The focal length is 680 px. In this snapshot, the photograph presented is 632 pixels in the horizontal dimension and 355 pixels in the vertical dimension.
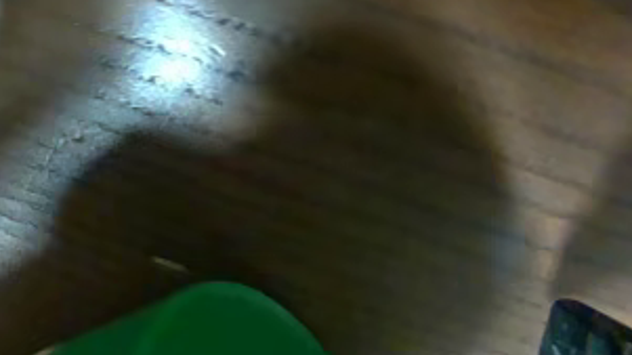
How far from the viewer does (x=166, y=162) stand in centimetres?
9.8

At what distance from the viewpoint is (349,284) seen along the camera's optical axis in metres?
0.111

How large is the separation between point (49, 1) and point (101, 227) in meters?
0.038

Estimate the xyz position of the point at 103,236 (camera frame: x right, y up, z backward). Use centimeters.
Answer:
(-3.4, -1.0, -10.6)

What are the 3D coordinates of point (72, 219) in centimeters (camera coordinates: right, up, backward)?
(-3.9, -0.7, -10.4)

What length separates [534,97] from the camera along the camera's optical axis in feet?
0.306

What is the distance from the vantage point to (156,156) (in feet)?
0.321

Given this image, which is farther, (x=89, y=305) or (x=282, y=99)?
(x=89, y=305)

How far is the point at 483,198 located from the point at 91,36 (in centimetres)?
5.9

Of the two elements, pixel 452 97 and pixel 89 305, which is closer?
pixel 452 97

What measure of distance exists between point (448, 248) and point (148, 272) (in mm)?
47

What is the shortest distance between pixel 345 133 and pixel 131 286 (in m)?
0.045

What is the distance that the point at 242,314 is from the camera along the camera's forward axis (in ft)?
0.348

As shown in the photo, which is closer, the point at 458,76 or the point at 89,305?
the point at 458,76

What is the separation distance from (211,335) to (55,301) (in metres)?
0.033

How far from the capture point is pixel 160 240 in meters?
0.106

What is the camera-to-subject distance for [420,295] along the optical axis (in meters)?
0.112

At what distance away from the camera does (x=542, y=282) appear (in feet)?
0.362

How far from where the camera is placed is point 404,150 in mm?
98

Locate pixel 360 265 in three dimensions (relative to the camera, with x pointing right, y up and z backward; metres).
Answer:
(0.006, -0.013, -0.109)
